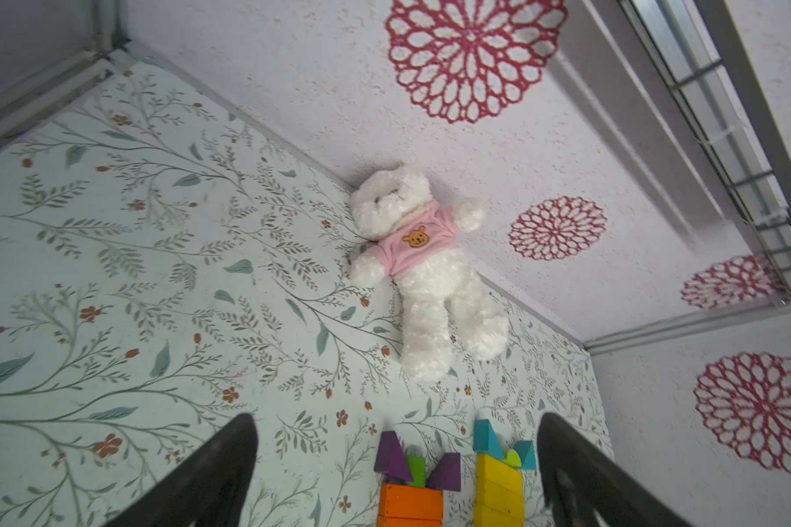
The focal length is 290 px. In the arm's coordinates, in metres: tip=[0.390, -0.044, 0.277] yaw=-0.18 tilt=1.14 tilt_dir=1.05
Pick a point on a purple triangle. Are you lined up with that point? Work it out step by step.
Purple triangle: at (446, 478)
Where the gripper would land if lowered straight down: (233, 448)
Offset right in the picture ~ 0.252 m
Offset up in the picture ~ -0.029 m
Picture right, in the arm's axes = (cos(yaw), sin(yaw)) = (cos(-0.18), sin(-0.18)) = (0.984, -0.179)
Picture up, in the arm's axes = (-sin(yaw), cos(yaw)) = (0.179, 0.984)
Move = offset right * picture right + offset up * picture up = 0.252 * (0.984, -0.179) + (-0.029) * (0.179, 0.984) = (0.243, -0.074) m
New position = tip + move = (0.390, -0.044) + (0.243, -0.074) = (0.633, -0.118) m
Distance to move = sqrt(0.243**2 + (-0.074)**2) = 0.254 m
Lined up (within 0.02 m)? 0.254 >= 0.02, so no
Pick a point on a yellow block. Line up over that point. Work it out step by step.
Yellow block: at (493, 471)
Where the gripper would land if lowered straight down: (233, 448)
Offset right in the picture ~ 0.350 m
Offset up in the picture ~ -0.024 m
Picture right, in the arm's axes = (cos(yaw), sin(yaw)) = (cos(-0.18), sin(-0.18)) = (0.984, -0.179)
Picture up, in the arm's axes = (-sin(yaw), cos(yaw)) = (0.179, 0.984)
Move = offset right * picture right + offset up * picture up = 0.350 * (0.984, -0.179) + (-0.024) * (0.179, 0.984) = (0.340, -0.086) m
New position = tip + move = (0.390, -0.044) + (0.340, -0.086) = (0.730, -0.130) m
Distance to move = sqrt(0.340**2 + (-0.086)**2) = 0.351 m
Lined up before the move (within 0.02 m)? 0.351 >= 0.02, so no
